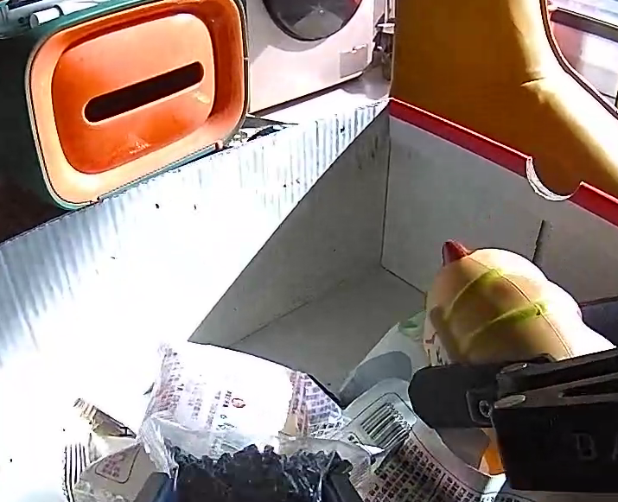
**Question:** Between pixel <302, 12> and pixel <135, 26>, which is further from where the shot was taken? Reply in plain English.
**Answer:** Between pixel <135, 26> and pixel <302, 12>, the greater distance from the camera belongs to pixel <302, 12>.

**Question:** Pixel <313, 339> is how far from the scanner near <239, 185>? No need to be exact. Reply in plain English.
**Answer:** I don't see any scanner in this image.

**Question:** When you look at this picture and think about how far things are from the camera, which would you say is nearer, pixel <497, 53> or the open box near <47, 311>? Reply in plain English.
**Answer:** For pixel <497, 53> versus the open box near <47, 311>, closer to the camera is the open box near <47, 311>.

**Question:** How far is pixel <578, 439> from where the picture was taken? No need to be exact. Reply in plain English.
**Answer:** From the viewpoint of this photo, pixel <578, 439> is 11cm away.

